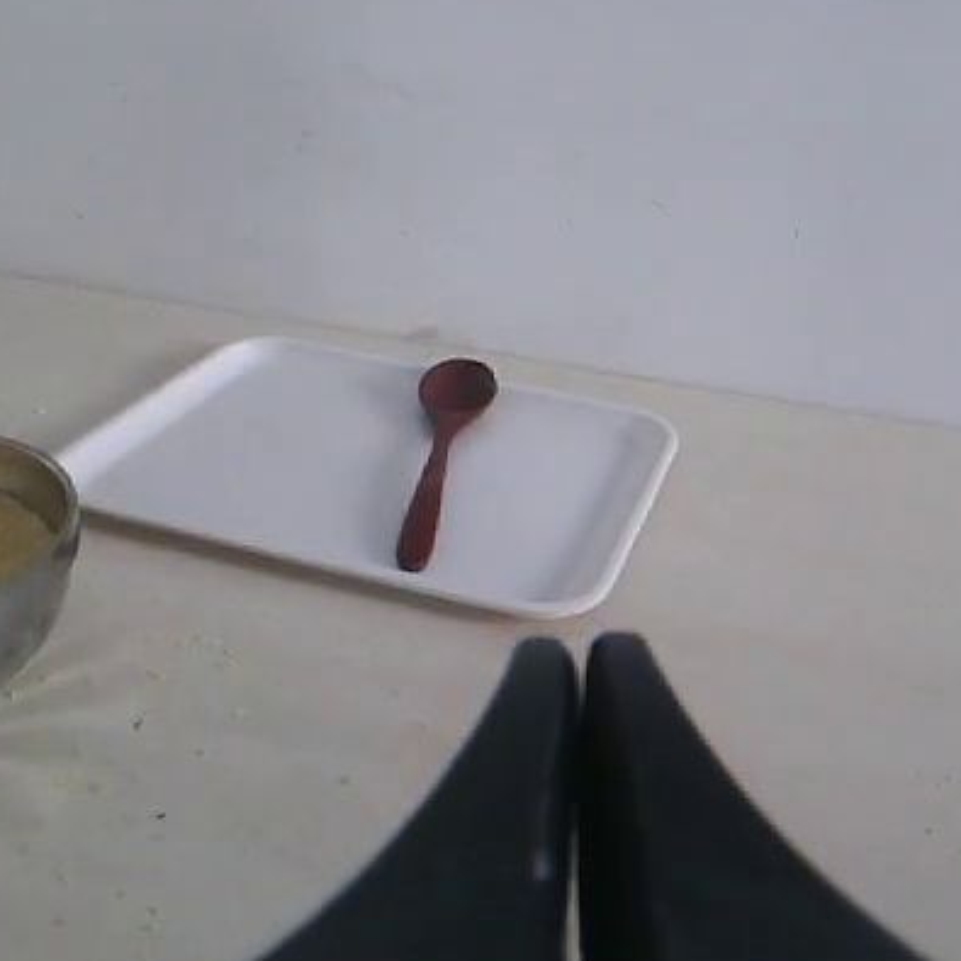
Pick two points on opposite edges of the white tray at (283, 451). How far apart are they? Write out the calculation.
True size: about 26.0 cm
Opposite edges: (122, 412), (637, 526)
Size in pixels = sqrt((637 - 122)^2 + (526 - 412)^2) = 527 px
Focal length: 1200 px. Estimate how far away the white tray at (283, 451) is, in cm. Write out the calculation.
Distance from the camera = focal length * true size / size in pixels = 1200 * 26.0 / 527 = 59.2 cm
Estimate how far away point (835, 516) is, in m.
0.589
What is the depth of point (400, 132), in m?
0.676
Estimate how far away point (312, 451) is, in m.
0.596
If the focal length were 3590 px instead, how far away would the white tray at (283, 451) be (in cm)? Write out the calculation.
Distance from the camera = focal length * true size / size in pixels = 3590 * 26.0 / 527 = 177.1 cm
